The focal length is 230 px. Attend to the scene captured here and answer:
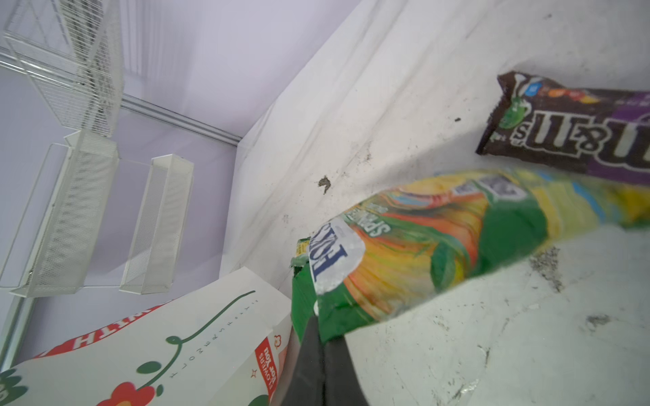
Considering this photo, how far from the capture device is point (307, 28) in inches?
17.52

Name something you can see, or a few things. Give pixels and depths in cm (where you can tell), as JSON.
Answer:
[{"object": "green packet", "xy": [439, 239]}, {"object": "brown packet", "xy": [563, 129], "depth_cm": 13.5}]

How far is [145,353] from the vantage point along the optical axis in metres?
0.23

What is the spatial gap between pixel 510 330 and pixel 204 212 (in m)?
0.78

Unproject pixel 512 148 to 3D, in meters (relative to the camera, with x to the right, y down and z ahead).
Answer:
(0.135, -0.031, 0.161)

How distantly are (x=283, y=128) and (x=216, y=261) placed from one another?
476 millimetres

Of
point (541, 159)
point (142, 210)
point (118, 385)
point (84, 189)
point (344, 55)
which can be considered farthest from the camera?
point (142, 210)

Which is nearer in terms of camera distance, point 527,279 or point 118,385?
point 527,279

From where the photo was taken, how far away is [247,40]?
47.9cm

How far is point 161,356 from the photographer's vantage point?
233mm

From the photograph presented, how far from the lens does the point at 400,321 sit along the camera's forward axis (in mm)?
213

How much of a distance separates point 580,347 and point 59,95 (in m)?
0.99

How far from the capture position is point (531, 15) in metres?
0.18

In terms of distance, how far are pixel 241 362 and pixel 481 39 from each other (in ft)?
1.27

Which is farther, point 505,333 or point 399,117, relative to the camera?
point 399,117

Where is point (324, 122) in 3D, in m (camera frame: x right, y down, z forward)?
(0.006, -0.116, 0.387)

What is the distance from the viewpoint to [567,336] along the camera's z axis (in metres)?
0.13

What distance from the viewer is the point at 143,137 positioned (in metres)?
0.70
